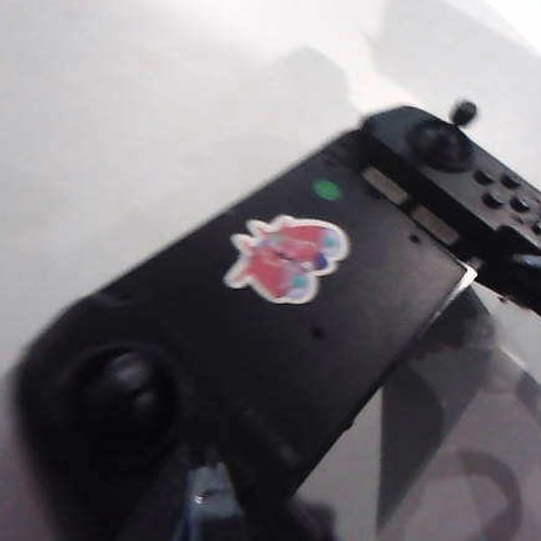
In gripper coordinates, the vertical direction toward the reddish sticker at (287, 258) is down.
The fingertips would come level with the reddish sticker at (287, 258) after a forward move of 109 mm.
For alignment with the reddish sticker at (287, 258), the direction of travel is right.
